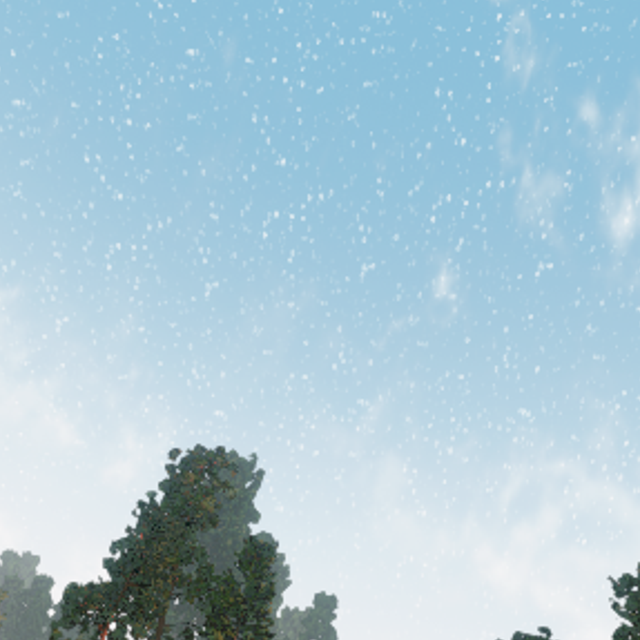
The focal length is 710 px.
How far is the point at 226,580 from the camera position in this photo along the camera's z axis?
70332 mm

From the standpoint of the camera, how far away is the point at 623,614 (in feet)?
213

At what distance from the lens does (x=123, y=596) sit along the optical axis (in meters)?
63.6

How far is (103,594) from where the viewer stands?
6352 centimetres
